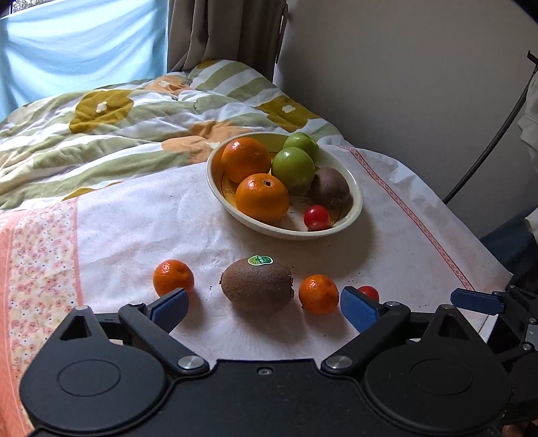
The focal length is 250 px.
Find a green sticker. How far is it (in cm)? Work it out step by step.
Location: (260, 260)
Edge pixels: (247, 260), (272, 260)
Apparent size = 272 - 247 = 25 px
Physical size: about 2.2 cm
Depth = focal length * physical size / apparent size = 250 * 2.2 / 25 = 22.0 cm
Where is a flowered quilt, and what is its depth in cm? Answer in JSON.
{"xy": [118, 128], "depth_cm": 64.7}
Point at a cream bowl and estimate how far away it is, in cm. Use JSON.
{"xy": [356, 205], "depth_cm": 29.5}
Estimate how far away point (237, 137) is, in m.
0.340
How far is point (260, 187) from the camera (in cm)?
25.6
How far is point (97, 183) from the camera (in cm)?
52.4
